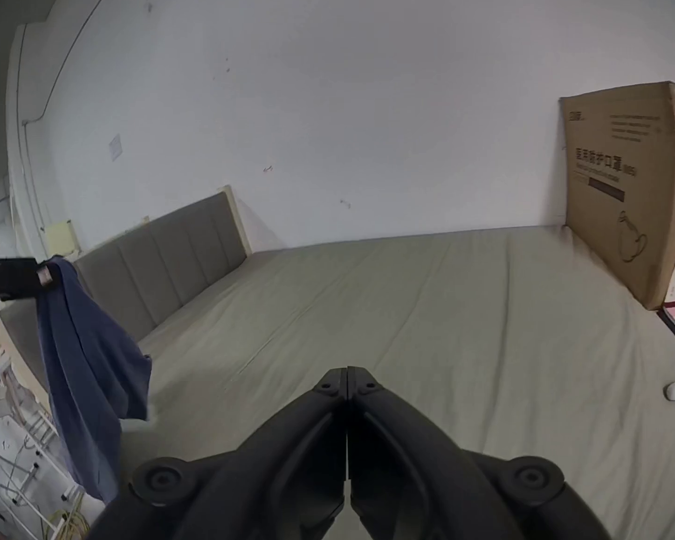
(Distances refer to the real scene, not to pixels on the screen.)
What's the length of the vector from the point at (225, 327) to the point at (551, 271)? around 0.930 m
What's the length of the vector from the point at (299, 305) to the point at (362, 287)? around 0.187 m
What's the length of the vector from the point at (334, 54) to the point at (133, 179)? around 1.683 m
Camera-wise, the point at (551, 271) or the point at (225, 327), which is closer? the point at (551, 271)
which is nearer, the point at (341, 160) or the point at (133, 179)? the point at (341, 160)
